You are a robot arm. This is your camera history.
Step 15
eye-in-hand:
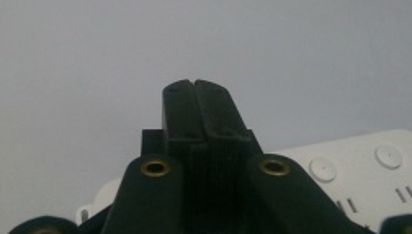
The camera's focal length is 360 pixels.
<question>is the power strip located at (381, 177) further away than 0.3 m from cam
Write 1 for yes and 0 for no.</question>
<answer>0</answer>
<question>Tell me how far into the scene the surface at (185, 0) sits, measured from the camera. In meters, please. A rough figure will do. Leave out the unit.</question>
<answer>0.33</answer>
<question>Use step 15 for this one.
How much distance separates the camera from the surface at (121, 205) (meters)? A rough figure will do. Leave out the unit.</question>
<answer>0.06</answer>
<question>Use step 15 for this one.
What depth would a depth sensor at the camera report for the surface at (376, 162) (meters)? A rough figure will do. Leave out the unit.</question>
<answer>0.23</answer>
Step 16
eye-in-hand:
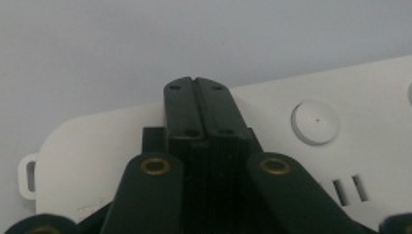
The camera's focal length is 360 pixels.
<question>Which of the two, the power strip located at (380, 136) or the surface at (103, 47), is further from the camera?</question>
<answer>surface at (103, 47)</answer>
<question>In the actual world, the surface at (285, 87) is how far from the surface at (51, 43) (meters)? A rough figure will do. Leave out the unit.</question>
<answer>0.10</answer>
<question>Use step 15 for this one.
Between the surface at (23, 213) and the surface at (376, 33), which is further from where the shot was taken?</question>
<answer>surface at (376, 33)</answer>
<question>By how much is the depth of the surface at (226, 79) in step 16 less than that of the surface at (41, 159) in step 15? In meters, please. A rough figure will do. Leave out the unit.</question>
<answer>0.07</answer>
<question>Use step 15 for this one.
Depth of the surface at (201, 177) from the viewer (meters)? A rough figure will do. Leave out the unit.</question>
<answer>0.08</answer>
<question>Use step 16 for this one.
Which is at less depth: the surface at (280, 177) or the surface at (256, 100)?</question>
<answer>surface at (280, 177)</answer>
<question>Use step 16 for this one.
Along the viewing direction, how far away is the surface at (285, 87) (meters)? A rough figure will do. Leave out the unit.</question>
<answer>0.13</answer>
